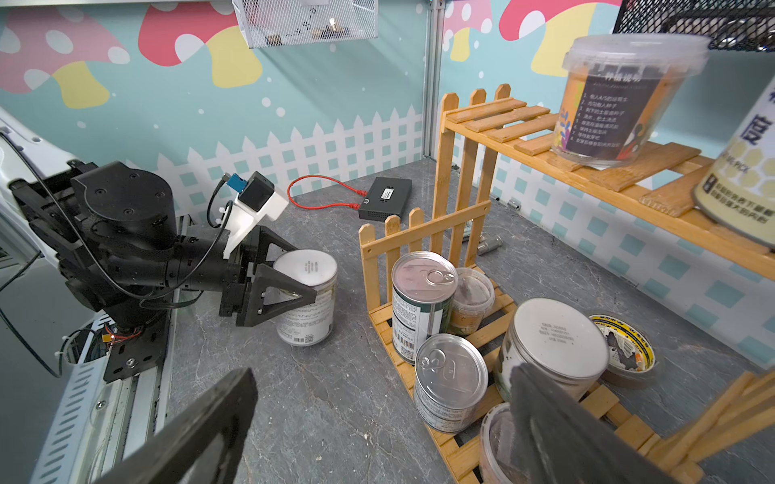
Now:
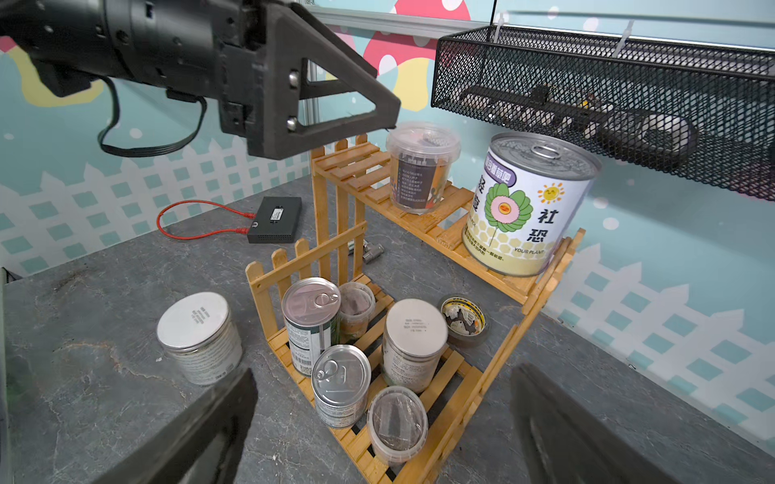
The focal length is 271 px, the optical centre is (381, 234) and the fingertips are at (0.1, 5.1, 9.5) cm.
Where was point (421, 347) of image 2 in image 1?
[565, 364]
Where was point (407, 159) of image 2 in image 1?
[607, 73]
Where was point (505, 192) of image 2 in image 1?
out of view
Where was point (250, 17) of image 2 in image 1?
out of view
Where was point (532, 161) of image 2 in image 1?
out of view
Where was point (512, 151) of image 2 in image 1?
out of view
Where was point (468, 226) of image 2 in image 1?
[722, 178]
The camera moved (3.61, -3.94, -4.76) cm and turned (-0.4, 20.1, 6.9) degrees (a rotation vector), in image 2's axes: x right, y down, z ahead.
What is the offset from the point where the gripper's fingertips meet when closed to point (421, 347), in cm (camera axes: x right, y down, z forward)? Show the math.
Same point in image 1: (565, 364)
Lens distortion: small
With the camera's turn undone = (565, 364) rotated by (0.4, -20.1, -6.9) degrees = (460, 328)
Parallax in x = 460 - 421 = 39 px
Pixels from centre = 460 - 381 = 79 px
Depth = (focal length * move right - pixels from centre * move ahead) / parallax = (271 * 3.61 - 79 * (-4.76)) / 39 = (978.31 - (-376.04)) / 39 = 1354.35 / 39 = 34.7 cm
Right of the camera ≈ 5.1 cm
Down from the camera ≈ 13.4 cm
From the fingertips = (right, down, depth) - fingertips = (5.1, 13.4, 34.7) - (0.1, 5.1, 9.5) = (5.0, 8.3, 25.2) cm
Between the fingers? no
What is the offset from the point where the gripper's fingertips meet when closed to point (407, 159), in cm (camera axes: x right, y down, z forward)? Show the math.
Same point in image 1: (607, 73)
Lens distortion: small
With the camera's turn undone = (607, 73) rotated by (0.4, -20.1, -6.9) degrees = (463, 83)
Parallax in y = 83 - 159 = -76 px
Pixels from centre = 83 - 234 = -151 px
Depth = (focal length * move down - pixels from centre * move ahead) / parallax = (271 * (-3.94) - (-151) * (-4.76)) / (-76) = (-1067.74 - 718.76) / (-76) = -1786.5 / (-76) = 23.5 cm
Right of the camera ≈ 2.3 cm
Down from the camera ≈ -6.1 cm
From the fingertips = (right, down, depth) - fingertips = (2.3, -6.1, 23.5) - (0.1, 5.1, 9.5) = (2.2, -11.2, 14.0) cm
Between the fingers? no
